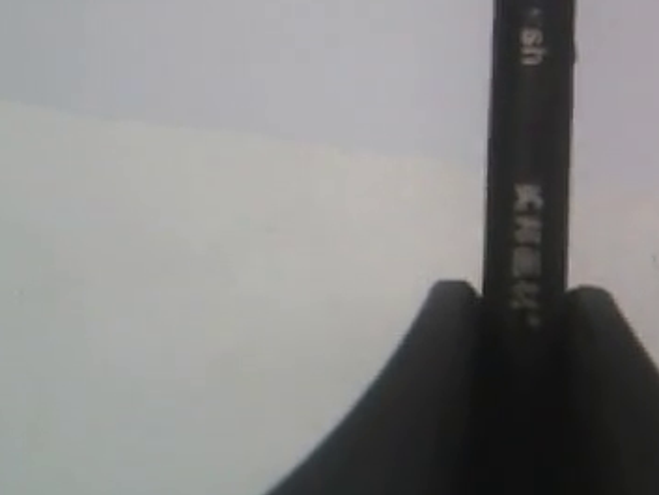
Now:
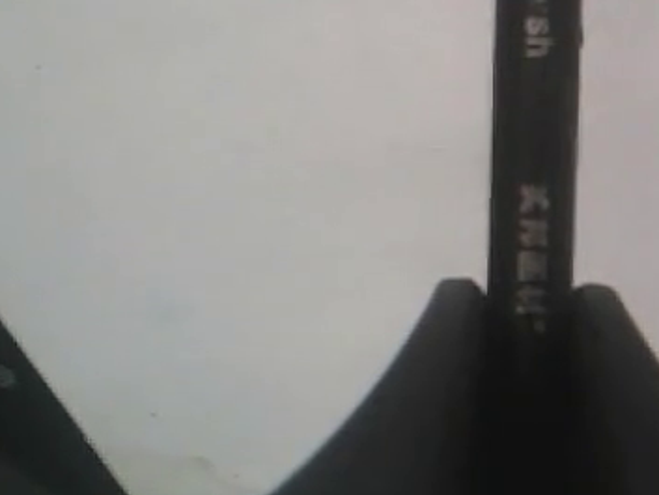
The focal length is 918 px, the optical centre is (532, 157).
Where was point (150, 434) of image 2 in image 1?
out of view
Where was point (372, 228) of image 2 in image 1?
hidden
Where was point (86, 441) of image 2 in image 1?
out of view
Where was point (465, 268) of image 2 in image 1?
out of view
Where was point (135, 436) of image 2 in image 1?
out of view
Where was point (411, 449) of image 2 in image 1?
on the gripper
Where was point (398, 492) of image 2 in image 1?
on the gripper
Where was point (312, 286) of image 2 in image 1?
out of view
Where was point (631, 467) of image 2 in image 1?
on the gripper
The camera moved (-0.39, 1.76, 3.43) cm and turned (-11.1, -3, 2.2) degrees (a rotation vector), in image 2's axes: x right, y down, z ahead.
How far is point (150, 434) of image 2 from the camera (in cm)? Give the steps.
Same point in image 1: out of view, so can't triangulate
Estimated depth: about 27.1 cm
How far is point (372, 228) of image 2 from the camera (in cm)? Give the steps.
Same point in image 1: hidden, so can't triangulate
Estimated depth: about 24.5 cm
